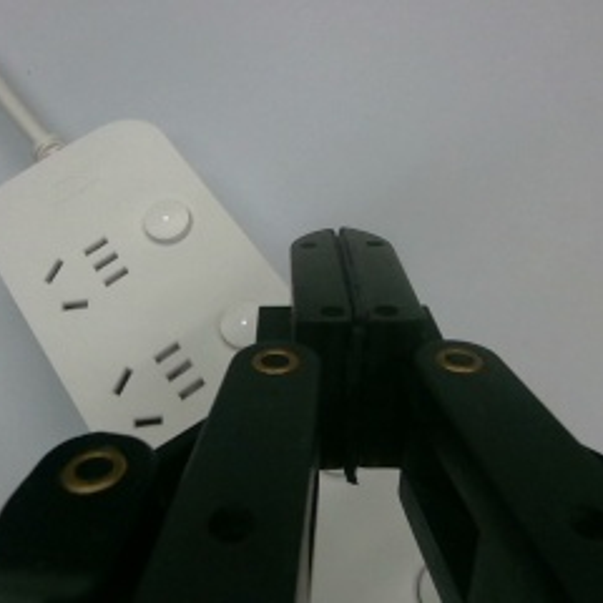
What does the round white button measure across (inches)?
0.6 inches

